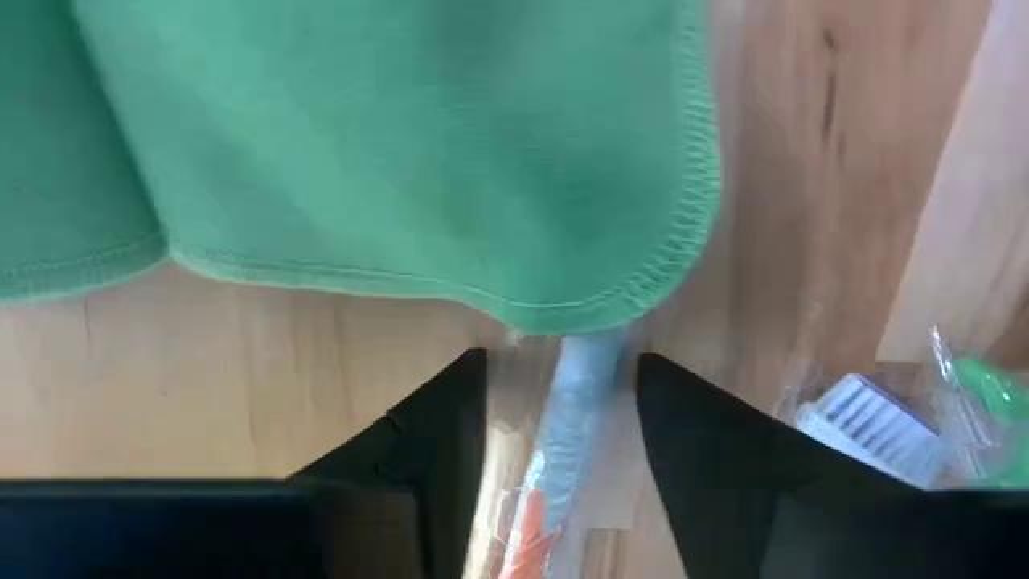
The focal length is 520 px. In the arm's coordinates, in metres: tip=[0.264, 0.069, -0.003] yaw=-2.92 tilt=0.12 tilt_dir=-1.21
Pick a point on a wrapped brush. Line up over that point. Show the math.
Wrapped brush: pixel (566, 422)
Going straight down, the gripper lands at: (565, 384)
Gap right in the picture: about 0.000 m
Gap up in the picture: about -0.005 m
Picture right, in the arm's axes = (cos(yaw), sin(yaw)) = (cos(-2.92), sin(-2.92)) = (-0.976, -0.220)
Picture up, in the arm's axes = (-sin(yaw), cos(yaw)) = (0.220, -0.976)
Move = gap right * picture right + gap up * picture up = 0.000 * (-0.976, -0.220) + (-0.005) * (0.220, -0.976) = (-0.001, 0.005) m
Goal = tip + move = (0.264, 0.069) + (-0.001, 0.005) = (0.263, 0.074) m
Length of the move = sqrt((-0.001)^2 + 0.005^2) = 0.005 m
Lined up before the move (within 0.02 m)? 0.005 < 0.02, so yes
